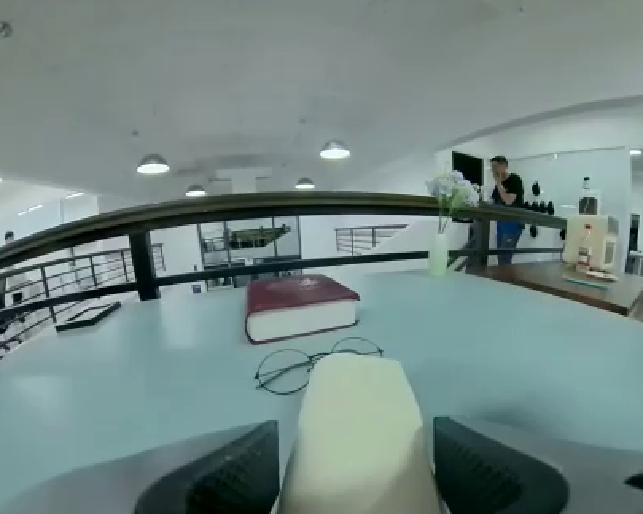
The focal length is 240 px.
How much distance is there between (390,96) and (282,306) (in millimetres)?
4624

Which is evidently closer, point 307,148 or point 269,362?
point 269,362

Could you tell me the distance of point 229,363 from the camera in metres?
0.256

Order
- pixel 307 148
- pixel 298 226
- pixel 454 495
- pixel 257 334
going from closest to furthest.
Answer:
pixel 454 495
pixel 257 334
pixel 307 148
pixel 298 226

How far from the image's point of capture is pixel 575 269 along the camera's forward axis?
0.799 m

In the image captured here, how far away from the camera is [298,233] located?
700.0cm

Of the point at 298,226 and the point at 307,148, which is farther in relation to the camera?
the point at 298,226

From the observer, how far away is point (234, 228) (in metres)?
6.771

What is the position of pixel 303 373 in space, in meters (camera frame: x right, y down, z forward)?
(-0.021, 0.117, 0.224)

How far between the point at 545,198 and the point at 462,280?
4600mm

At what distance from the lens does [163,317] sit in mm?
447

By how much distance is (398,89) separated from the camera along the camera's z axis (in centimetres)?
358.3

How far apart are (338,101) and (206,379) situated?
4.647 m

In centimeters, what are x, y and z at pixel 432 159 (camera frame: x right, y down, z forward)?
(181.4, -171.3, 379.9)

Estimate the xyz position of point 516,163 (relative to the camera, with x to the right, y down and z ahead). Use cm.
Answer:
(359.8, -198.2, 370.6)

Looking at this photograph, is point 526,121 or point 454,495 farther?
point 526,121

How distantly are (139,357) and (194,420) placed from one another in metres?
0.195

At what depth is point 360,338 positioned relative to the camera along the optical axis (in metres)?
0.300

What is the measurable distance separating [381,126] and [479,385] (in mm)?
4935

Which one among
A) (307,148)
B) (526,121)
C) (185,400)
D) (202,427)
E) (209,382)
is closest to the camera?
(202,427)

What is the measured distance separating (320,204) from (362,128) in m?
4.758

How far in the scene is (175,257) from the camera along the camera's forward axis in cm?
597.5

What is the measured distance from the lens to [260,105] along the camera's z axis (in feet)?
12.634
